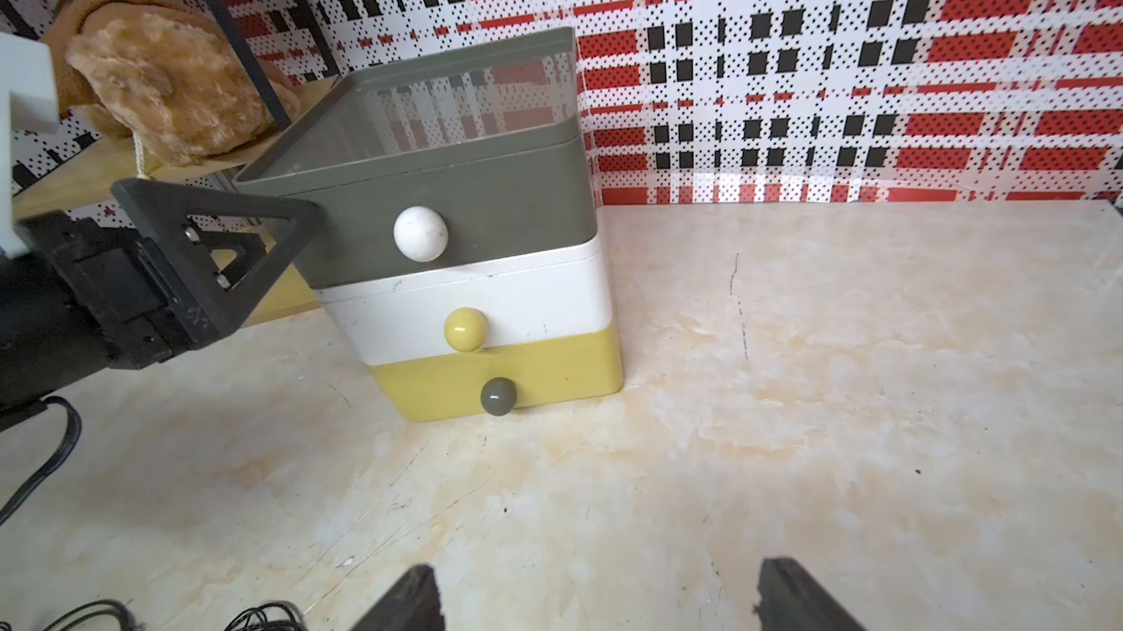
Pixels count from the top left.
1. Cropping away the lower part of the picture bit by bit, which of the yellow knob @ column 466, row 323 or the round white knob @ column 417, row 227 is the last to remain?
the round white knob
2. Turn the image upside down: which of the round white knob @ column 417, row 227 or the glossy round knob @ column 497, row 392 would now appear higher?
the glossy round knob
